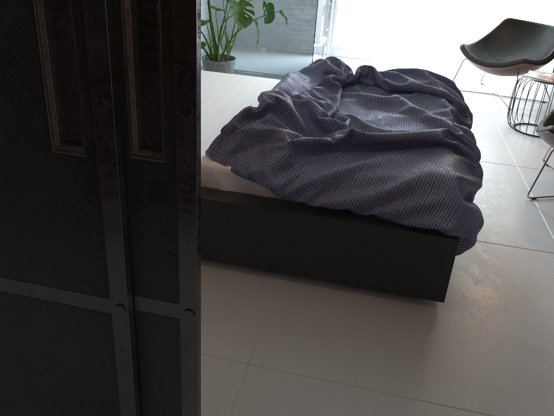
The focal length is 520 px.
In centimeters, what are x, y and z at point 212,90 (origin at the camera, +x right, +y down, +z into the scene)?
(-39, -71, 309)

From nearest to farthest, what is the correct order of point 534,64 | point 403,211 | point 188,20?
point 188,20 → point 403,211 → point 534,64

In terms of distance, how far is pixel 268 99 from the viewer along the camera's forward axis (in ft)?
7.35

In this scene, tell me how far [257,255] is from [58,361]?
1.17 metres

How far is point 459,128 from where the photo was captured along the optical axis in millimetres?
2462

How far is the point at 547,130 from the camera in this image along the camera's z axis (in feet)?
9.36

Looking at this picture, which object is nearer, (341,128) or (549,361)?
(549,361)

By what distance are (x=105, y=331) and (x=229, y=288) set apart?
1.15m

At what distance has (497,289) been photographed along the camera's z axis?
227 centimetres

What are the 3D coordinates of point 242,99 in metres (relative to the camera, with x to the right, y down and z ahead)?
(-0.20, -0.63, 2.96)

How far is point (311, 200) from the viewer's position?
2.08m

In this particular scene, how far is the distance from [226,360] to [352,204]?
735mm

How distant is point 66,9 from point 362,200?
4.75 ft

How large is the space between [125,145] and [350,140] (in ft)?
5.00

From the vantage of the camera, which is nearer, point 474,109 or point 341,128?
point 341,128

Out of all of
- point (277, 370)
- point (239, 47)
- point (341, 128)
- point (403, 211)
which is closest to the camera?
point (277, 370)

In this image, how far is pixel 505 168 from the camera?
3.42 metres

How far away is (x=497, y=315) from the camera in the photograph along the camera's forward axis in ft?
6.97

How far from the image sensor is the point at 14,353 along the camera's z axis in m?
1.12

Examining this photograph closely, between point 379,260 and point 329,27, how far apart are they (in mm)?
4437

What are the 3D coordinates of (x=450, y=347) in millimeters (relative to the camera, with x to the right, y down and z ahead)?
(639, 511, 1950)

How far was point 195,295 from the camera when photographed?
0.96m

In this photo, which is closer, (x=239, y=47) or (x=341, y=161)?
(x=341, y=161)
